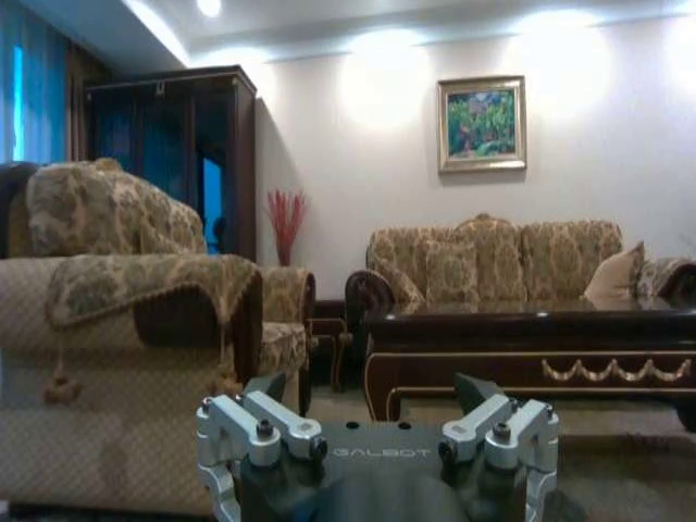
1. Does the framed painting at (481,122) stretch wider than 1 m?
No
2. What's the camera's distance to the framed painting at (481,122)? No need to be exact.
323 cm
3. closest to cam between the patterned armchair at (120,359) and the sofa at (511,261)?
The patterned armchair
